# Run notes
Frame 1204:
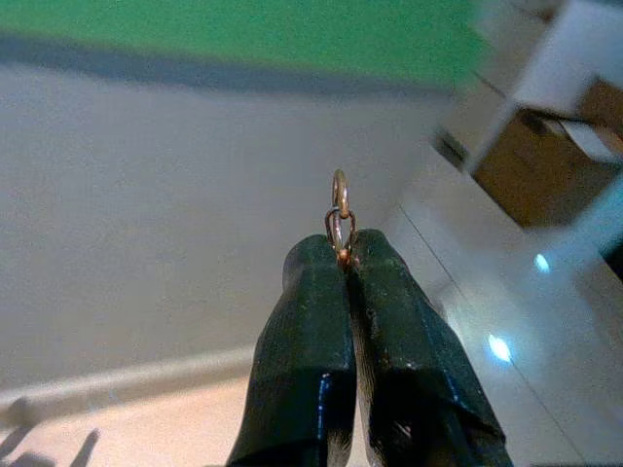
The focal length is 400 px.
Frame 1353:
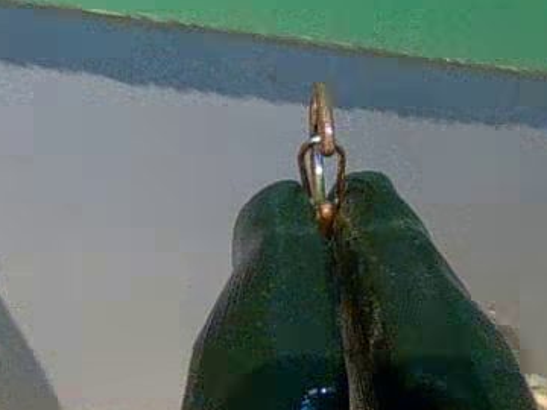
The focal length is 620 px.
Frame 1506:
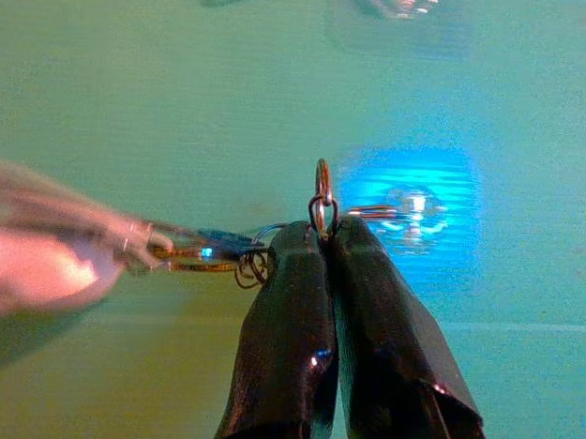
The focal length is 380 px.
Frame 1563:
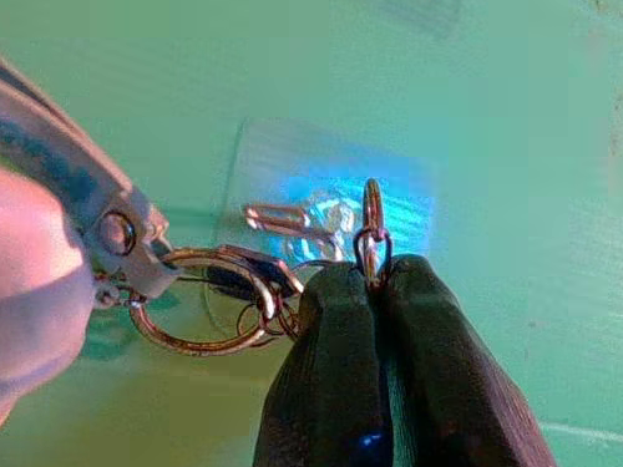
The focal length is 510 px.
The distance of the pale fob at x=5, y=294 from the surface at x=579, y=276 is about 14.7 centimetres.
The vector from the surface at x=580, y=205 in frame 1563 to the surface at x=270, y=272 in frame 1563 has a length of 10.5 centimetres.
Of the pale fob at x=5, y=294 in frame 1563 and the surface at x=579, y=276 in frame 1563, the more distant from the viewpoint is the surface at x=579, y=276 in frame 1563.
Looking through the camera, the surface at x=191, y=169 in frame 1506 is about 13.2 centimetres away.
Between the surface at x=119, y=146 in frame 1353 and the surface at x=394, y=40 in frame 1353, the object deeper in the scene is the surface at x=119, y=146 in frame 1353.
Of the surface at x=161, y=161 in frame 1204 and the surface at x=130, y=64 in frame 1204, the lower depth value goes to the surface at x=130, y=64 in frame 1204.
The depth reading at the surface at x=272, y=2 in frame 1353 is 21.9 centimetres.
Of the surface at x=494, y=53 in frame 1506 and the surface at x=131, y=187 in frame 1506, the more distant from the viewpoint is the surface at x=494, y=53 in frame 1506.
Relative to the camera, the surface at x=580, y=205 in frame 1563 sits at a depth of 15.5 centimetres.
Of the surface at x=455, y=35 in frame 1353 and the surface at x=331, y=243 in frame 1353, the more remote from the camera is the surface at x=455, y=35 in frame 1353.
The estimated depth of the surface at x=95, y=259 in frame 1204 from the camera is 49.1 centimetres.
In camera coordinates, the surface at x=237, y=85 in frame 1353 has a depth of 25.2 centimetres.
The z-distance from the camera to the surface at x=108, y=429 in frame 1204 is 71.8 centimetres.
